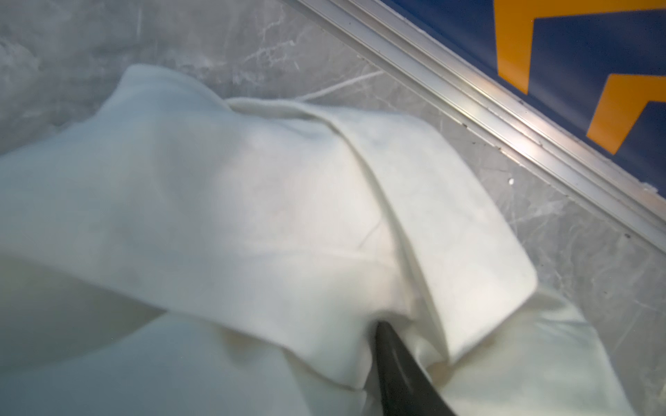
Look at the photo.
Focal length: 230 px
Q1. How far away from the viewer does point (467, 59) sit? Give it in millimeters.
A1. The depth of point (467, 59) is 181 mm.

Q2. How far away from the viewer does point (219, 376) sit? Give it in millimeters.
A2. The depth of point (219, 376) is 75 mm.

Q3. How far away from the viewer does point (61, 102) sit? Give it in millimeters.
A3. The depth of point (61, 102) is 121 mm.

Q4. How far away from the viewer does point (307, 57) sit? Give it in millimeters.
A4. The depth of point (307, 57) is 128 mm.

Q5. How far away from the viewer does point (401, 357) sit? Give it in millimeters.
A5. The depth of point (401, 357) is 72 mm.

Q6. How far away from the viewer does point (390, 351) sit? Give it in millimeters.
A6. The depth of point (390, 351) is 77 mm.

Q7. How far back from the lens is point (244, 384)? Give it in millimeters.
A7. The distance between the camera and point (244, 384) comes out to 69 mm.

